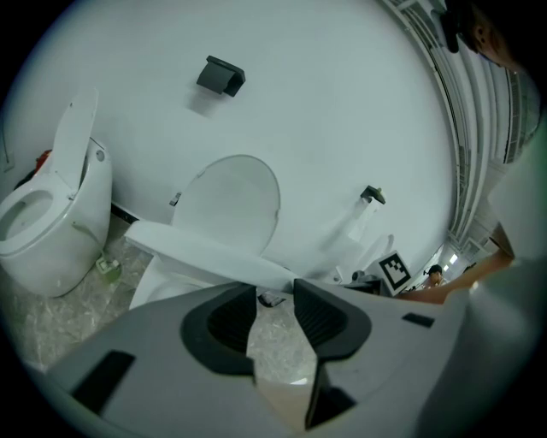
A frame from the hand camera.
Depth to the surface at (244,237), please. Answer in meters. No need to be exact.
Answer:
It's 0.46 m away.
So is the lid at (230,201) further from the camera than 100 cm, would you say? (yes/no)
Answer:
No
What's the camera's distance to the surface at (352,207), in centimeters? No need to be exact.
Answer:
84 cm from the camera.
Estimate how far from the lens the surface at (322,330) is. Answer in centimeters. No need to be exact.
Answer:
Approximately 6 cm.
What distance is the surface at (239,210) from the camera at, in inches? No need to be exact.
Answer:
Roughly 17 in.
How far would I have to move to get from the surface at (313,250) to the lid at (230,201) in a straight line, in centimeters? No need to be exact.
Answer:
About 81 cm.
